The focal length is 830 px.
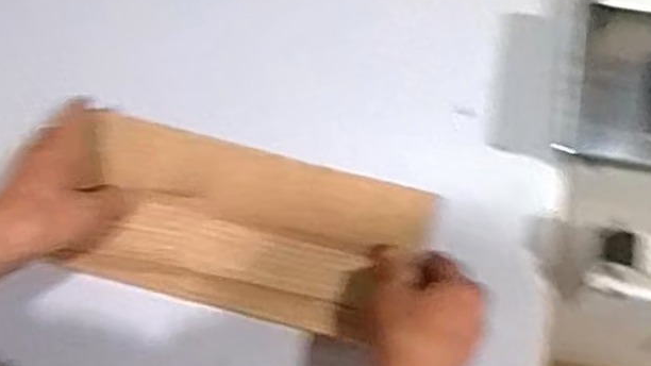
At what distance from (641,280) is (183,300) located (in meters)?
0.36

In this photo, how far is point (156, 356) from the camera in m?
0.67

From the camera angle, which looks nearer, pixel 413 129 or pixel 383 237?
pixel 383 237

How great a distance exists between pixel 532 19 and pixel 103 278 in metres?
0.45

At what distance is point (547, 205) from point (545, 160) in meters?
0.04

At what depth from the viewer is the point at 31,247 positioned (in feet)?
1.92

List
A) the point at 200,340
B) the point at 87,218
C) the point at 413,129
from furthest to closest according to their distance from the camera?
the point at 413,129 > the point at 200,340 > the point at 87,218

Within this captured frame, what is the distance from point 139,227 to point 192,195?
0.05 meters

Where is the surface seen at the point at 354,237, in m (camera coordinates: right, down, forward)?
(0.023, 0.043, 0.655)

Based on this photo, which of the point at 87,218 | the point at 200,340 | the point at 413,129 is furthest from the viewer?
the point at 413,129

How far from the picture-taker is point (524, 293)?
0.69 metres

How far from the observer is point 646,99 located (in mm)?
636

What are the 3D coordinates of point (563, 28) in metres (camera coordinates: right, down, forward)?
(0.207, -0.135, 0.715)

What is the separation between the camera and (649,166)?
2.100 feet

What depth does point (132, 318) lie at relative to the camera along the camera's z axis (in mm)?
675

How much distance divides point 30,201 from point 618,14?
0.48m

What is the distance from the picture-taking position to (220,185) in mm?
674

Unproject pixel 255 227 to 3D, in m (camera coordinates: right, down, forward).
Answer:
(-0.056, 0.035, 0.666)

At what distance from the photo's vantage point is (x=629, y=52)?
65.6cm

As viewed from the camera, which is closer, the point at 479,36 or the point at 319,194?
the point at 319,194

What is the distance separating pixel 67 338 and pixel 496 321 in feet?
1.14

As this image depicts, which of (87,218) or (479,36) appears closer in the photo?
(87,218)

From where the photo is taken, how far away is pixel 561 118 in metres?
0.64
